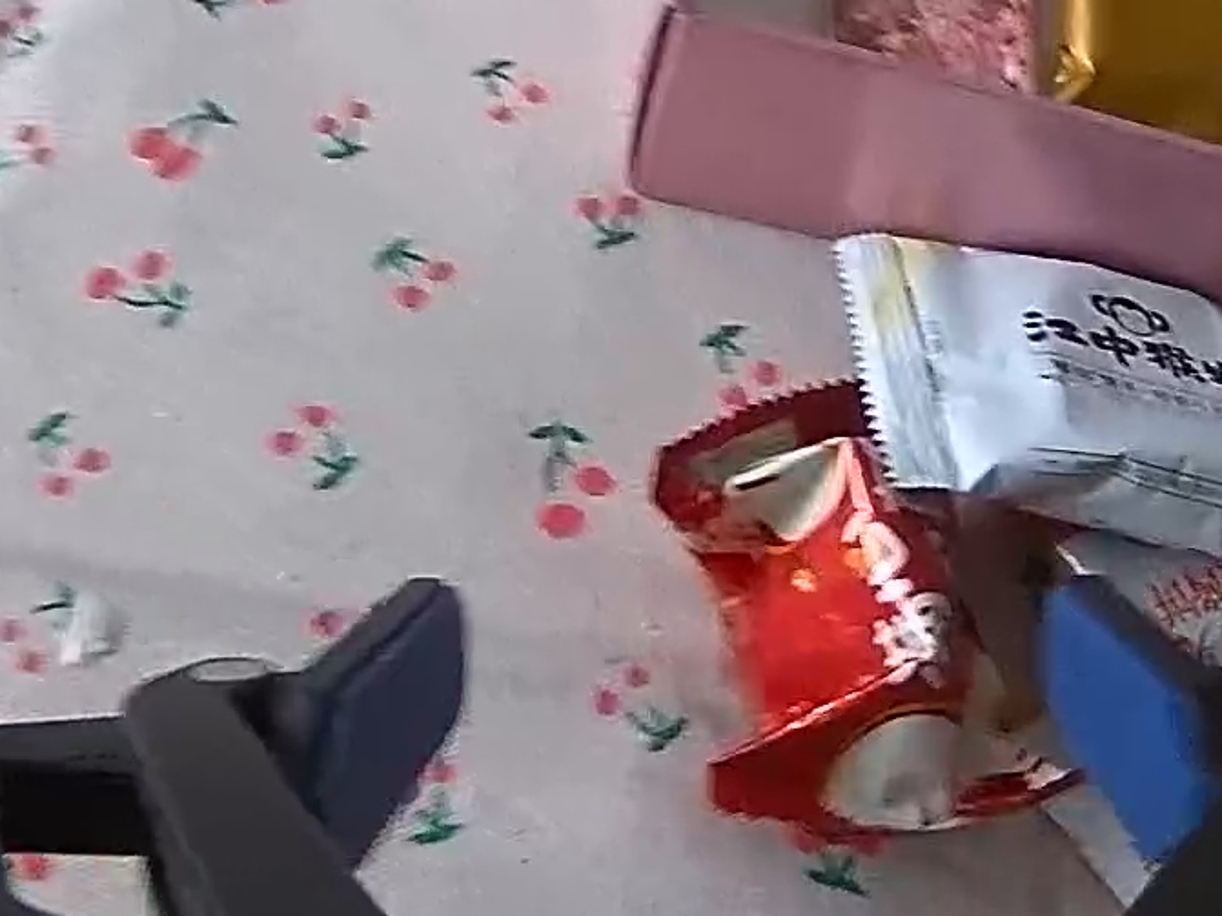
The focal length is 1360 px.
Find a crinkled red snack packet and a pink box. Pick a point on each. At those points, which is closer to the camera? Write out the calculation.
Crinkled red snack packet: at (851, 647), depth: about 16.3 cm
Pink box: at (769, 122), depth: about 20.6 cm
Compare the depths: 16.3 < 20.6
Closer to the camera: crinkled red snack packet
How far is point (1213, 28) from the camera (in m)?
0.229
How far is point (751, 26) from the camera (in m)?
0.190
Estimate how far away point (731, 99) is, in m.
0.202
